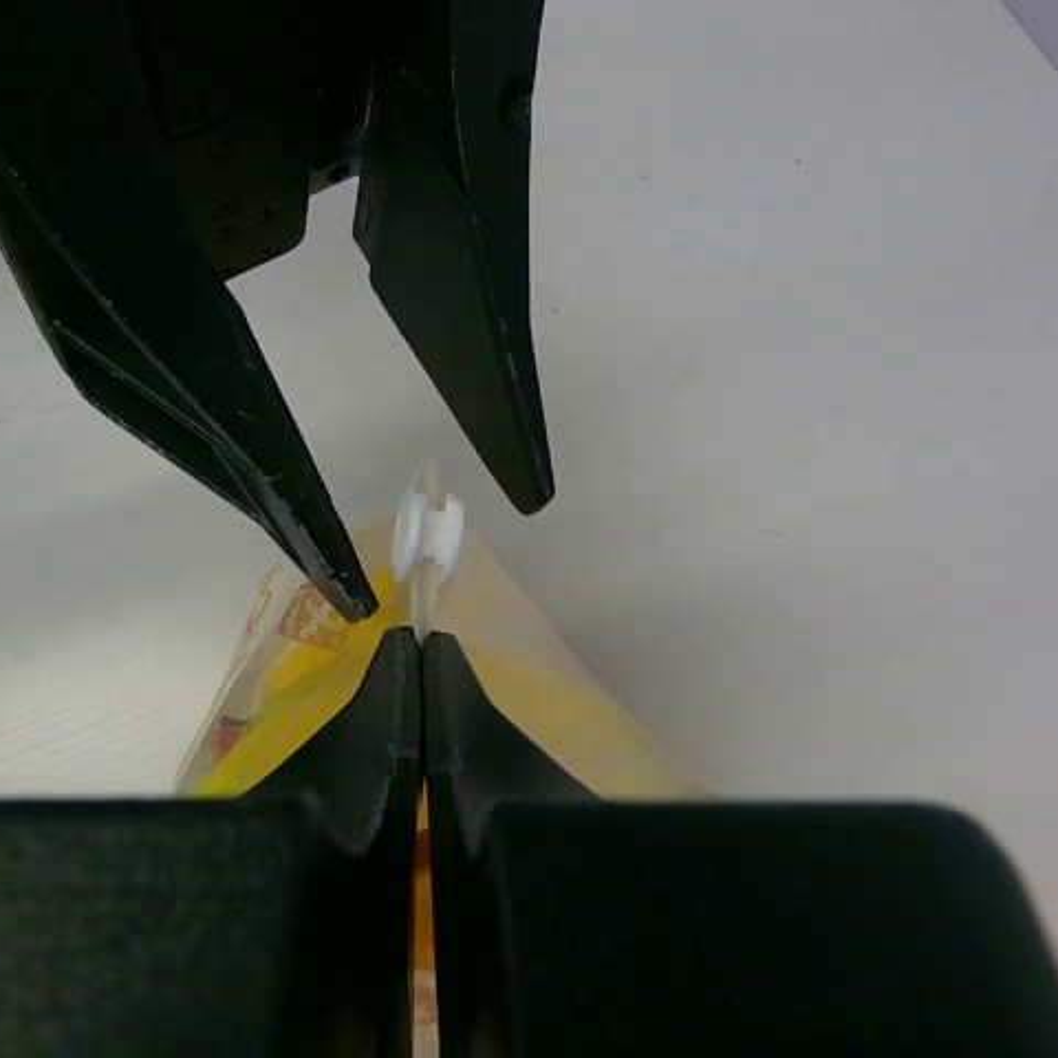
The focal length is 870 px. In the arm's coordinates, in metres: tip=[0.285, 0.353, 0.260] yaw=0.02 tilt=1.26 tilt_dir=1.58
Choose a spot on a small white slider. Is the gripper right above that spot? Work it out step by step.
Small white slider: at (426, 530)
Going straight down, the gripper lands at: (415, 797)
Gap right in the image: about 0.000 m
Gap up in the image: about 0.017 m
Image right, in the arm's axes = (cos(yaw), sin(yaw)) = (cos(0.02), sin(0.02)) = (1.000, 0.020)
Image up, in the arm's axes = (-sin(yaw), cos(yaw)) = (-0.020, 1.000)
Move = gap right * image right + gap up * image up = 0.000 * (1.000, 0.020) + 0.017 * (-0.020, 1.000) = (0.000, 0.017) m
New position = tip + move = (0.285, 0.353) + (0.000, 0.017) = (0.285, 0.370) m
Distance to move = sqrt(0.000^2 + 0.017^2) = 0.017 m
Lined up (within 0.02 m)? 0.017 < 0.02, so yes
